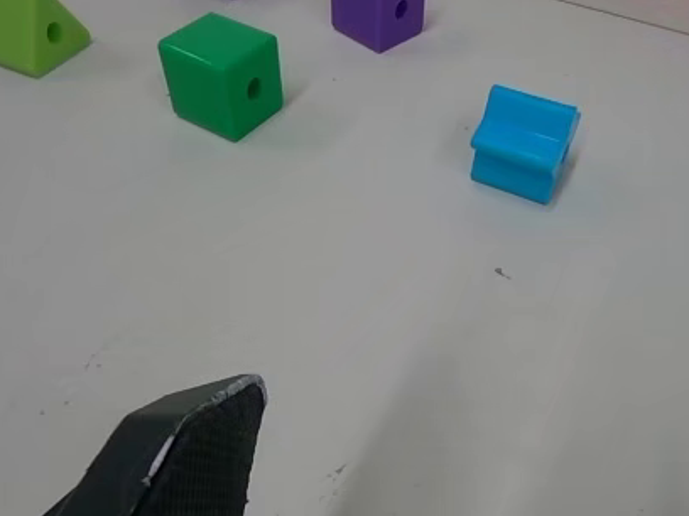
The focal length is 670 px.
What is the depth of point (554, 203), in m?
0.246
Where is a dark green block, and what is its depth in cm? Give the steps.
Location: (222, 68)
Edges: (209, 13), (240, 136)
Apparent span = √((240 − 209)² + (136 − 13)²) = 127 px
Real span ≈ 4.6 cm
Distance = focal length × real span / apparent span = 670 × 4.6 / 127 = 24.3 cm
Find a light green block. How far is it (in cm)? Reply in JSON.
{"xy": [27, 34], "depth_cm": 25.4}
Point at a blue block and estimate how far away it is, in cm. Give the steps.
Location: (522, 137)
Edges: (506, 189), (536, 98)
Apparent span = √((536 − 506)² + (189 − 98)²) = 96 px
Real span ≈ 3.2 cm
Distance = focal length × real span / apparent span = 670 × 3.2 / 96 = 22.3 cm
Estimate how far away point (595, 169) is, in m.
0.261
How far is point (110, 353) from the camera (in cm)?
18.4
